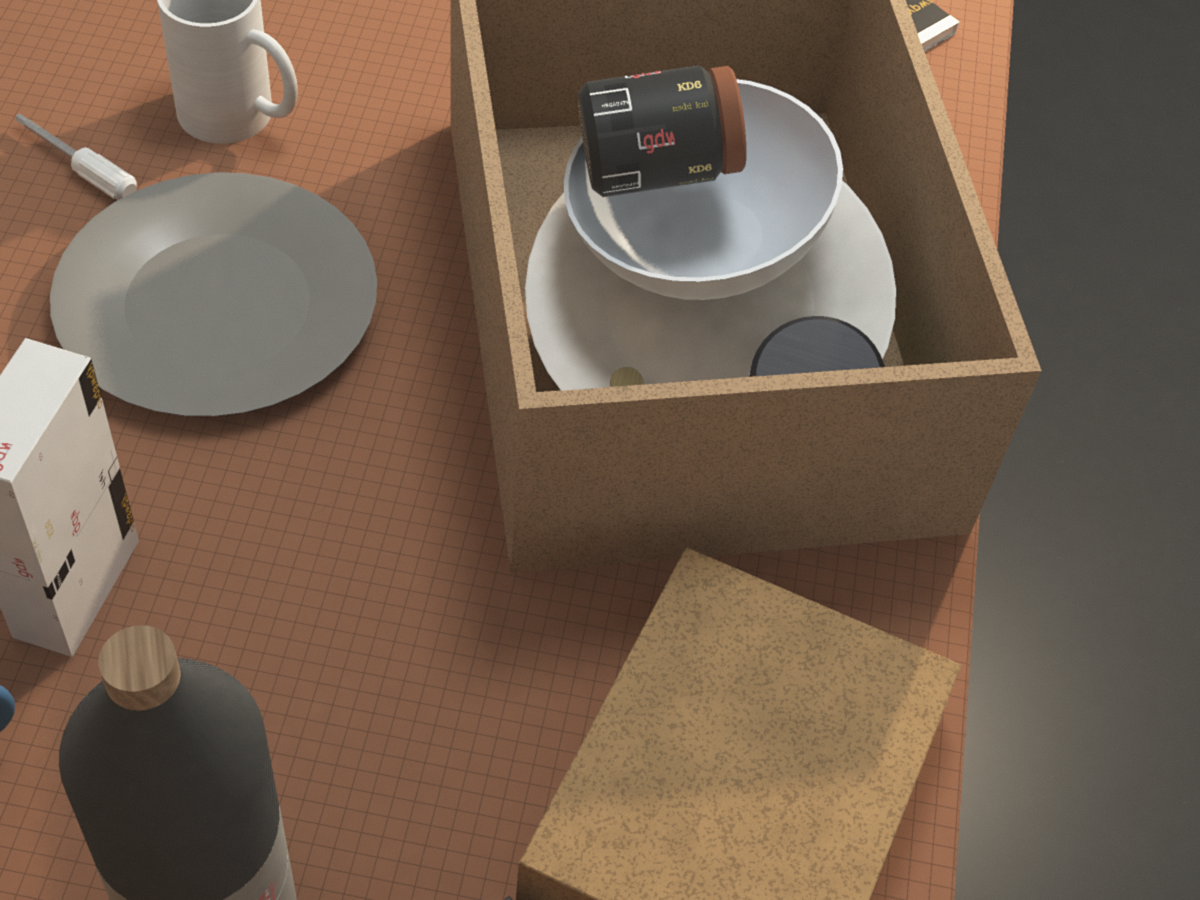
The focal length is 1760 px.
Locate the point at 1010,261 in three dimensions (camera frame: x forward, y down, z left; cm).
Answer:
(248.3, -26.6, -57.8)

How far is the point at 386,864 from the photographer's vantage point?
98.4 centimetres

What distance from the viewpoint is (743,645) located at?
39.96 inches

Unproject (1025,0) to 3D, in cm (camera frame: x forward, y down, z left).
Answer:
(282.2, -72.0, -68.1)

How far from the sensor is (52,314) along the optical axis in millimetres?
1174

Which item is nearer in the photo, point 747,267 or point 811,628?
point 811,628

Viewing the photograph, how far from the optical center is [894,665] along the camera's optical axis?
1014mm

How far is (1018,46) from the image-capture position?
2755 mm

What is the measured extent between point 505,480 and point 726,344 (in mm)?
186

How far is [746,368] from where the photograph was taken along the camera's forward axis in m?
1.16

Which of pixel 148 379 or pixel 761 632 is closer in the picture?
pixel 761 632

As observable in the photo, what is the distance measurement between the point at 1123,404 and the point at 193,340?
151.0 centimetres

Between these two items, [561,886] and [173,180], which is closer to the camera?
[561,886]

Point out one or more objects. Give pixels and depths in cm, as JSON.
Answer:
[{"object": "bowl", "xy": [720, 210], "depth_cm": 119.2}, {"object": "mug", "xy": [223, 68], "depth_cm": 124.7}]

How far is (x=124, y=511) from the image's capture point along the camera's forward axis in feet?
3.48

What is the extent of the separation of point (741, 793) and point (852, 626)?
0.422 feet

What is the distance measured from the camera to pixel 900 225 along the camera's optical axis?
1204 mm

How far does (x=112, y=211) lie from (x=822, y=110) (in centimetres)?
53.7
